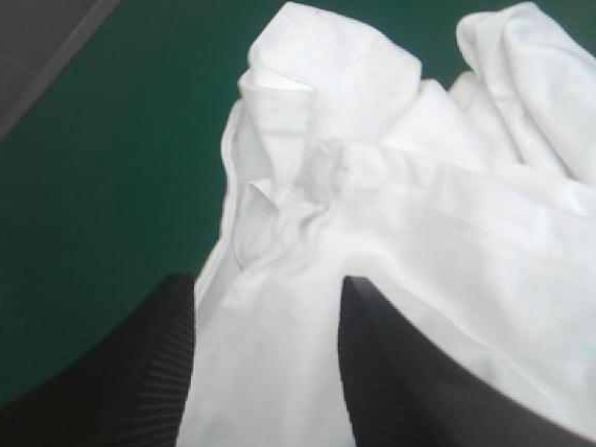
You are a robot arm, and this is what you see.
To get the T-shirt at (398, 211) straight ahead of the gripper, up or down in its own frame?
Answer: down
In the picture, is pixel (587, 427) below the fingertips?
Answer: yes
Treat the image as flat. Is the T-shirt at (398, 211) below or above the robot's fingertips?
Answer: above
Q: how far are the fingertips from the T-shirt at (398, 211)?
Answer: 14.1 cm
